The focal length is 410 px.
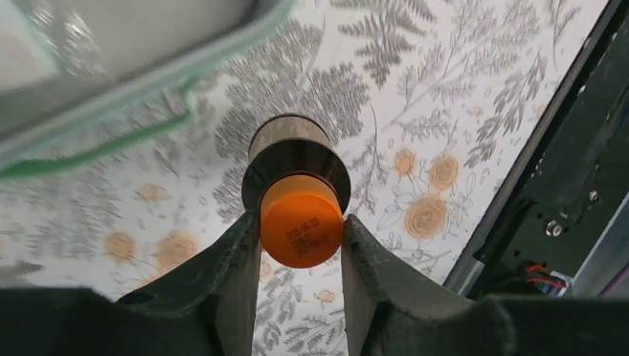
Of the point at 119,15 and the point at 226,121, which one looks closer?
the point at 119,15

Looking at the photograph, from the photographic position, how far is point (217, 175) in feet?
0.95

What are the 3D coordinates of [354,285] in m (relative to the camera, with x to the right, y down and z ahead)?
(0.011, 0.030, 0.116)

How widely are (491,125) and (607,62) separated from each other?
123mm

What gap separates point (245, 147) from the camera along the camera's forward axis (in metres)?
0.29

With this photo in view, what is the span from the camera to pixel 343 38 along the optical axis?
286 millimetres

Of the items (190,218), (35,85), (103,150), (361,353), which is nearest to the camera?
(361,353)

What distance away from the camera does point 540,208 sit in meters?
0.38

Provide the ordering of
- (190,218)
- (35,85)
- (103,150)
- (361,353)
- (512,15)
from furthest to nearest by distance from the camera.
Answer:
1. (512,15)
2. (190,218)
3. (103,150)
4. (35,85)
5. (361,353)

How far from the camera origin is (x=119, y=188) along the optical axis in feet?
0.90

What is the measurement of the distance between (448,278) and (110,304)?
38.1 cm

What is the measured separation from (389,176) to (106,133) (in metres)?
0.21

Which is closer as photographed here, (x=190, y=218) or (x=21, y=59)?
(x=21, y=59)

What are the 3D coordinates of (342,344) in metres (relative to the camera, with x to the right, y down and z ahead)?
(0.025, 0.148, 0.369)

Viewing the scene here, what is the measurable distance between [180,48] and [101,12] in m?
0.05

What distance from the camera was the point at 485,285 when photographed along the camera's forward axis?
38.9 cm

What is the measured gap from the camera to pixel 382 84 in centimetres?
30.5

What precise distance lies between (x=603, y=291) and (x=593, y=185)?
13.4 centimetres

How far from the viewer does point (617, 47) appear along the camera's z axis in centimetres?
35.7

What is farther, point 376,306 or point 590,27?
point 590,27

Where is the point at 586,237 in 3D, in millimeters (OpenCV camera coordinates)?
(271, 60, 413)

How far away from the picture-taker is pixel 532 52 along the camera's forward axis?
33.4 centimetres

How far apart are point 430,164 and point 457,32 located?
4.08 inches
